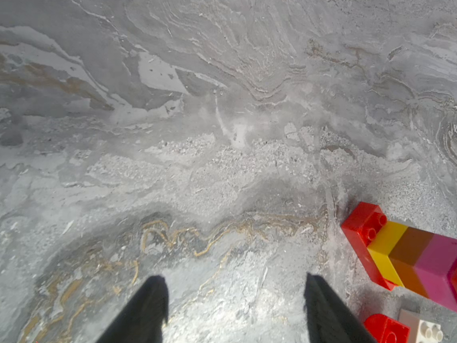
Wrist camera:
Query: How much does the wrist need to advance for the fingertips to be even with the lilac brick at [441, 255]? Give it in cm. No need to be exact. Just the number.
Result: 7
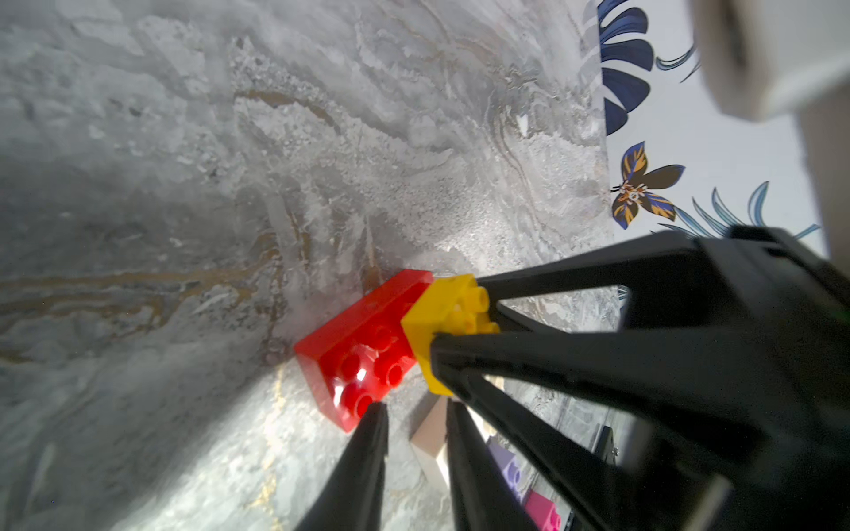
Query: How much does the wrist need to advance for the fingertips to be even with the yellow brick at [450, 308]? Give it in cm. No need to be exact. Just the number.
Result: 3
